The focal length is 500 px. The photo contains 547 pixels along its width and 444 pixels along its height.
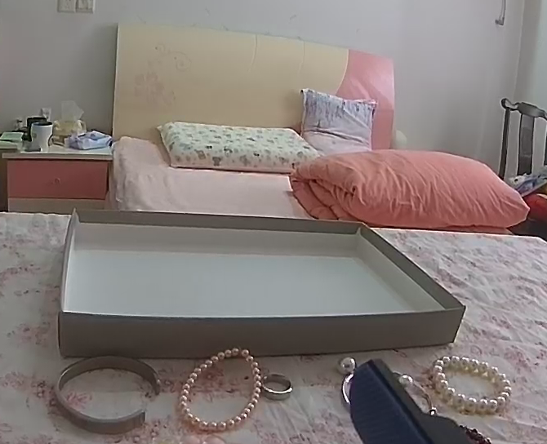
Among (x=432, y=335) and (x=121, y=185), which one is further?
(x=121, y=185)

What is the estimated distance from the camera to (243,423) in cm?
28.6

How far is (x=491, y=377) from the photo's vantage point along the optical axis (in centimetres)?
37.4

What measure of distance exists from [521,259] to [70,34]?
83.63 inches

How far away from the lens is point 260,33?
2407mm

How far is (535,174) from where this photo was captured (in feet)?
8.249

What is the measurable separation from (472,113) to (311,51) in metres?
1.253

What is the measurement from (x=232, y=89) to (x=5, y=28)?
1126mm

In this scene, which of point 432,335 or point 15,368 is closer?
point 15,368

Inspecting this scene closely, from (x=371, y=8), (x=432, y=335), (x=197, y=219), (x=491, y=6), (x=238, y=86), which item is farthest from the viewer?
(x=491, y=6)

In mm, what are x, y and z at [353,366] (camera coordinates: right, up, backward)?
(61, -102, -351)

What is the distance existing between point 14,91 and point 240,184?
3.918 ft

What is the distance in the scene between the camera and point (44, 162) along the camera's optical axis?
6.253 ft

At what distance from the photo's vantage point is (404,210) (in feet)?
4.702

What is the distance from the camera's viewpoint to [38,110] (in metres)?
2.145

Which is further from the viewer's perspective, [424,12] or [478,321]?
[424,12]

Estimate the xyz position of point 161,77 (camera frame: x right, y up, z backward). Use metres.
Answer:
(-0.503, 0.680, -2.235)

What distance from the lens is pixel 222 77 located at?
2.340 meters

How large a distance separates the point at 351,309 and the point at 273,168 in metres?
1.660

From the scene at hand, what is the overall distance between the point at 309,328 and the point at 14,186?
1.910m

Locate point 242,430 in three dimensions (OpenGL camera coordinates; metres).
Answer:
(-0.014, -0.123, -0.279)

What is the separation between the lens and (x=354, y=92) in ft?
8.478

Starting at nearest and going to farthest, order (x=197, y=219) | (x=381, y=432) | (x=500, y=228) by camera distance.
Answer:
(x=381, y=432) → (x=197, y=219) → (x=500, y=228)
